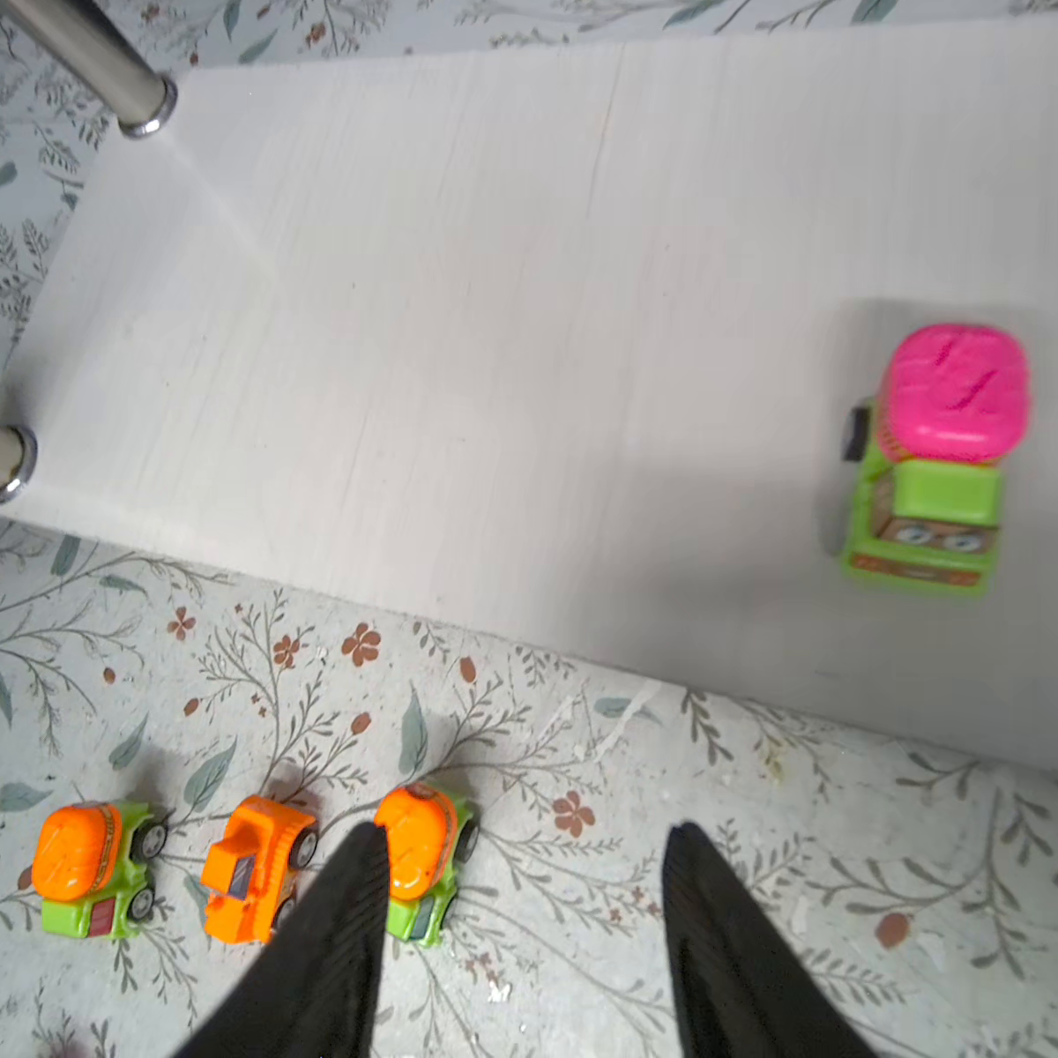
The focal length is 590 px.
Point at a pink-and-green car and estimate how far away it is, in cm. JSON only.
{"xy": [942, 424], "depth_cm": 12.1}
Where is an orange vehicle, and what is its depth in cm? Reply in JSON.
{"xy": [266, 846], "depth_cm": 21.5}
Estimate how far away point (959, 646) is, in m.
0.14
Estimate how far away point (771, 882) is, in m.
0.19
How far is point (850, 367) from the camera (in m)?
0.16
